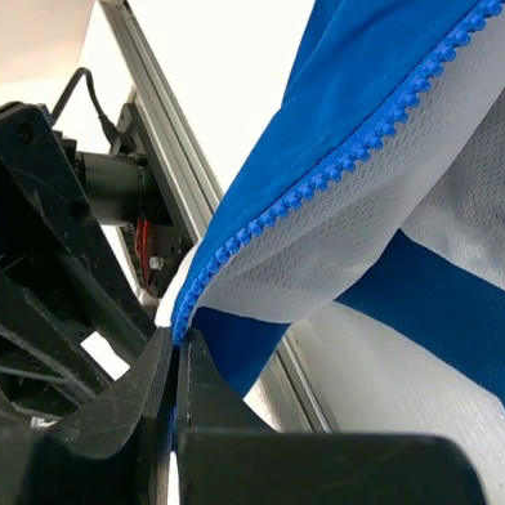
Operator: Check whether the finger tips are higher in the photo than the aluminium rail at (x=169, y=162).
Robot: No.
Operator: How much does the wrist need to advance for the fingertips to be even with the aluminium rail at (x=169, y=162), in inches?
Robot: 10.1 inches.
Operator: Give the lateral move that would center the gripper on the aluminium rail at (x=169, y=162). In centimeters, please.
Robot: Left 2.1 centimeters.
